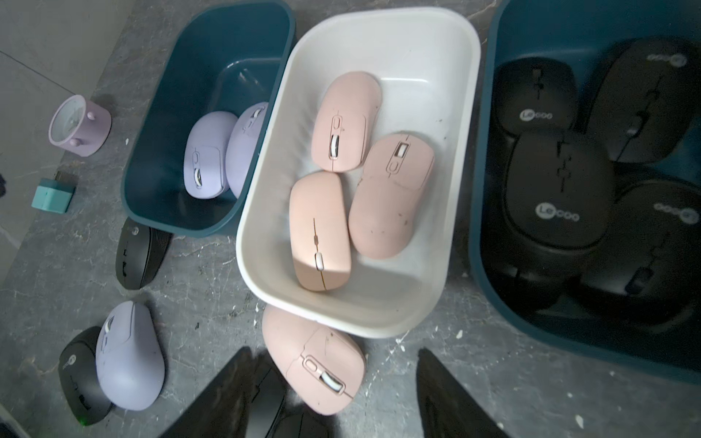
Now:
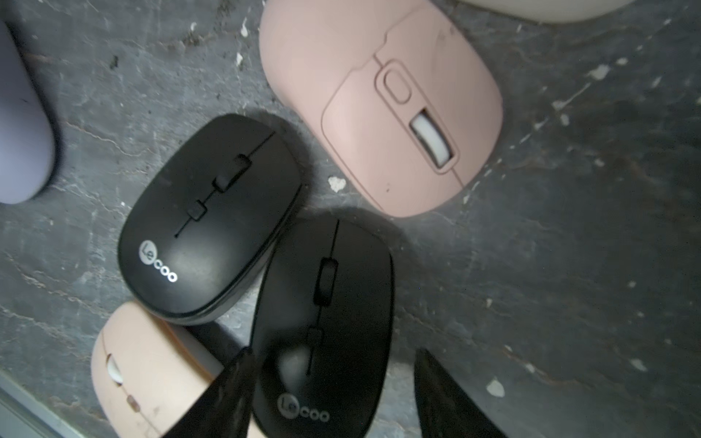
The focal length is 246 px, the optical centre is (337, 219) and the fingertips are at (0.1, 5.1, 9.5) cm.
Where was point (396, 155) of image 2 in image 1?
[316, 391]
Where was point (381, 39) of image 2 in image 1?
[302, 348]
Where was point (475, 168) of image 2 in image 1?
[356, 388]
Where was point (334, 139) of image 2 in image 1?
[292, 385]
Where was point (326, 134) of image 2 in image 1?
[289, 381]
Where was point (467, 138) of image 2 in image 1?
[347, 377]
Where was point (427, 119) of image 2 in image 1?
[326, 374]
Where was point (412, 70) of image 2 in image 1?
[316, 357]
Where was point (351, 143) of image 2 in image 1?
[298, 385]
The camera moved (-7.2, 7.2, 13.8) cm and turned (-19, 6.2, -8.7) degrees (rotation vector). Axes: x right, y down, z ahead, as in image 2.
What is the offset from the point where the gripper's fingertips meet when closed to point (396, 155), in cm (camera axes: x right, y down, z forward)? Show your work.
Same point in image 1: (316, 391)
Lens distortion: small, but non-square pixels can throw off triangulation
Depth: about 8.2 cm
Right of the camera = (x - centre x) * depth / focal length = (396 - 337) * 8.2 / 246 = 2.0 cm
Down from the camera = (y - centre y) * depth / focal length = (155 - 219) * 8.2 / 246 = -2.1 cm
Offset = (right, down, depth) - fingertips = (2.0, -2.1, 8.2) - (0.1, 5.1, 9.5) = (1.9, -7.2, -1.3) cm
If I closed now, would that point be between the fingertips? no
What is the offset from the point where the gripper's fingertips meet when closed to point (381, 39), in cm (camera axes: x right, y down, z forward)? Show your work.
Same point in image 1: (302, 348)
Lens distortion: small, but non-square pixels can throw off triangulation
Depth: about 7.8 cm
Right of the camera: about 1.4 cm
Down from the camera: about -5.3 cm
Offset = (right, down, depth) - fingertips = (1.4, -5.3, 7.8) - (0.1, 5.1, 9.5) = (1.3, -10.4, -1.7) cm
If I closed now, would that point be between the fingertips? no
